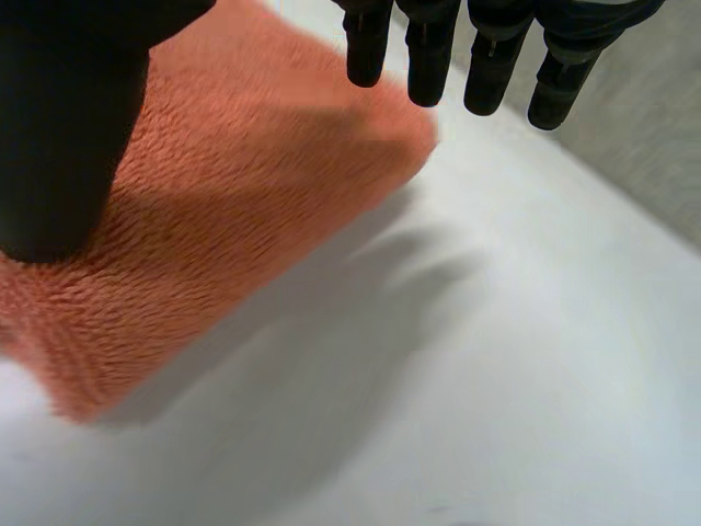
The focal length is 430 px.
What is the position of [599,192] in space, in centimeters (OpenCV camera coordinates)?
(28.9, -7.7, 49.0)

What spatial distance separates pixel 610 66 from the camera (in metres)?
0.51

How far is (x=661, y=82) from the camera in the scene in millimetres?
483

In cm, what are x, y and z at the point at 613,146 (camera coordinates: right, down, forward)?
(32.9, -13.9, 52.6)

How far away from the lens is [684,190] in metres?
0.49

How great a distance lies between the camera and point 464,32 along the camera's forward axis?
62.2 cm

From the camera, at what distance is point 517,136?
1.617ft

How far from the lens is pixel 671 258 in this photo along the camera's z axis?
42.8 cm

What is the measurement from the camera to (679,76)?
1.543 feet

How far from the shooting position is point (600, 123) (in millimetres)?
531

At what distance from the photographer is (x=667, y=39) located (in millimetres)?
471

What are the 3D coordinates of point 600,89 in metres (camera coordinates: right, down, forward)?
(0.311, -0.209, 0.524)
